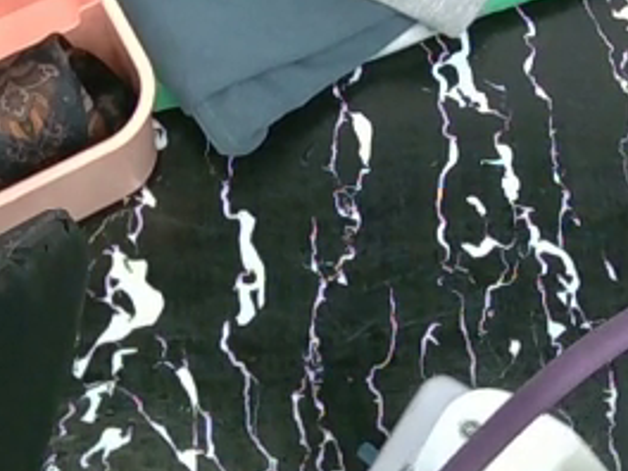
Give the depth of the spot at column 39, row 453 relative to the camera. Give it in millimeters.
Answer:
Approximately 135 millimeters.
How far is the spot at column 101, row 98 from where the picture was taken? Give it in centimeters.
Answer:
Approximately 40.6 centimeters.
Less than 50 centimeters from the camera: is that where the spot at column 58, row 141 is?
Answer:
Yes.
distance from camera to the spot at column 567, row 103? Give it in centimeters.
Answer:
Approximately 45.3 centimeters.
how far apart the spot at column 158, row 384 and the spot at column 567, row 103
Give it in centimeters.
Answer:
Approximately 23.6 centimeters.
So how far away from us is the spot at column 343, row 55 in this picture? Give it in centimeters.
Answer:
Approximately 43.1 centimeters.
